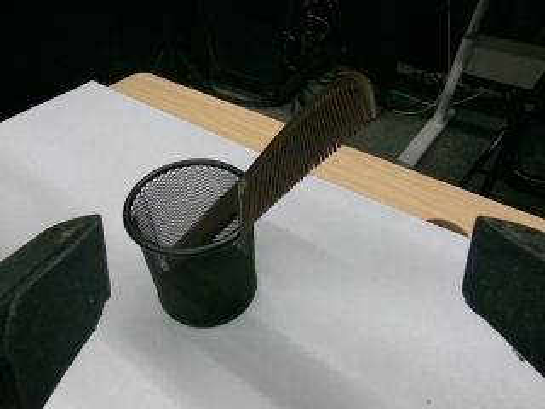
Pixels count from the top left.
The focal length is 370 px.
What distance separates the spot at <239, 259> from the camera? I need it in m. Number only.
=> 0.248
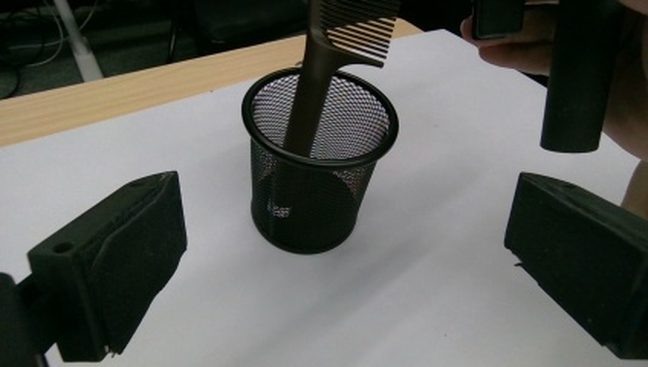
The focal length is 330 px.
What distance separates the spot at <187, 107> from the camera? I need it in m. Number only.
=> 0.325
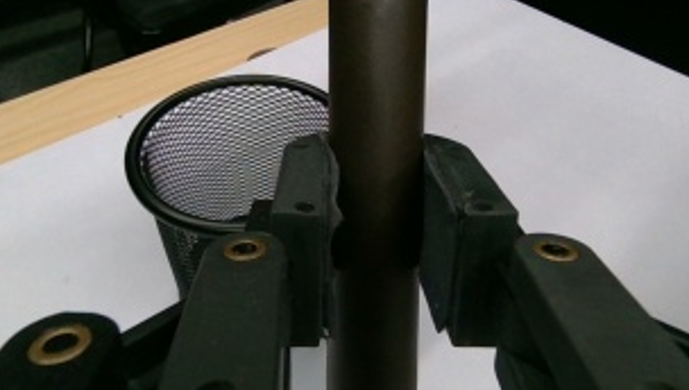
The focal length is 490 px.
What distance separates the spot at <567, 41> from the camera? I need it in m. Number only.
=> 0.449
